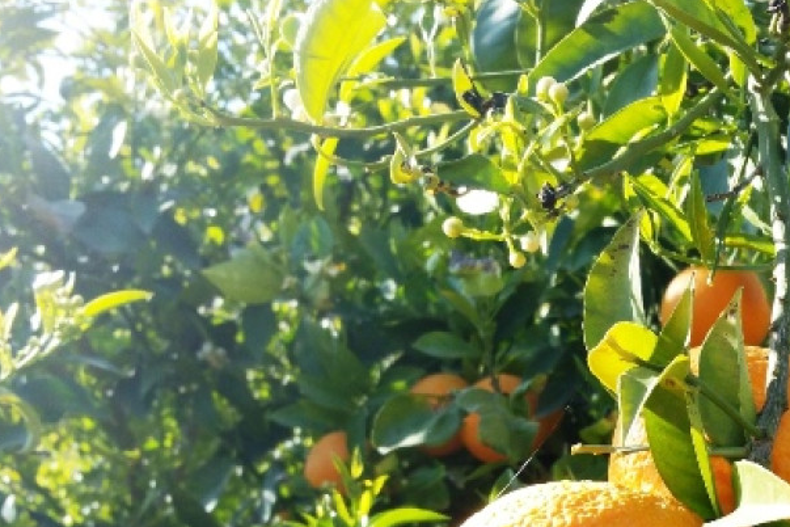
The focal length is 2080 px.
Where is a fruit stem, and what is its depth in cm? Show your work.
Location: (780, 268)
Opposite edges: (769, 464), (772, 76)
Size in pixels = √((772 − 769)² + (464 − 76)²) = 388 px
Physical size ≈ 9.8 cm
Distance from the camera = focal length × physical size / size in pixels = 2080 × 9.8 / 388 = 52.5 cm
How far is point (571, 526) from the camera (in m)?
0.499
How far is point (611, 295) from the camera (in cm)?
54.2
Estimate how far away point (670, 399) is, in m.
0.502
